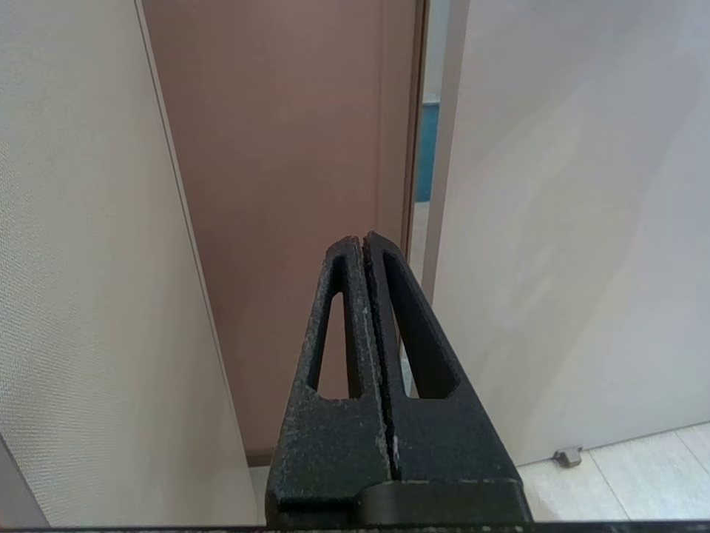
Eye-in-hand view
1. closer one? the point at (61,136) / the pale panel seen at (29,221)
The pale panel seen at (29,221).
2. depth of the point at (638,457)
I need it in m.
0.979 metres.
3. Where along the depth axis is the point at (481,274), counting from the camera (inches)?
26.4 inches.
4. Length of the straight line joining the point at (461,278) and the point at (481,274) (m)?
0.027 metres.
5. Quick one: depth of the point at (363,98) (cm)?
64.1 centimetres.
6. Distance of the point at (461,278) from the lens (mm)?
667 millimetres.
